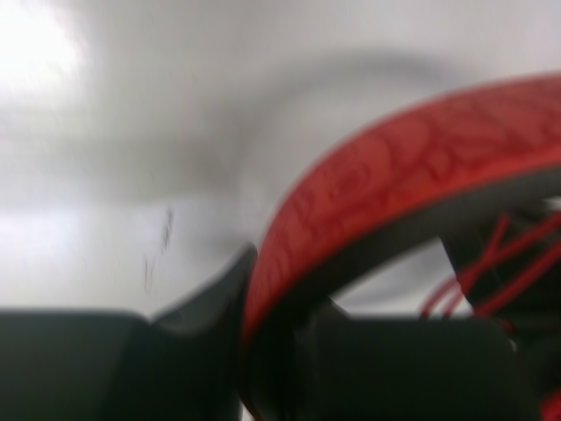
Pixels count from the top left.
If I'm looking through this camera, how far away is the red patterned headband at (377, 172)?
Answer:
Somewhere near 2.7 inches.
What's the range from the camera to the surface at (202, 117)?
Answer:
Close to 6.2 inches.
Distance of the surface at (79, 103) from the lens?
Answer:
It's roughly 5.4 inches from the lens.
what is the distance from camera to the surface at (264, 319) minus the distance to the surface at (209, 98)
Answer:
That's about -3.1 inches.
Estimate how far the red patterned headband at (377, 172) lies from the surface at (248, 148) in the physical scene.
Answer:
Looks like 4.3 inches.
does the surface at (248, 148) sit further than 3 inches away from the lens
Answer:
yes
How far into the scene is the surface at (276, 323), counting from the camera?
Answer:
Looks like 3.0 inches.
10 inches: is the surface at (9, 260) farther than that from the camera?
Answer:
no
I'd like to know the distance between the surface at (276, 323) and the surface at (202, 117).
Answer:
They're about 4.4 inches apart.
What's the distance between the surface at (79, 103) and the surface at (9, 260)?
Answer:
My estimate is 3.1 inches.
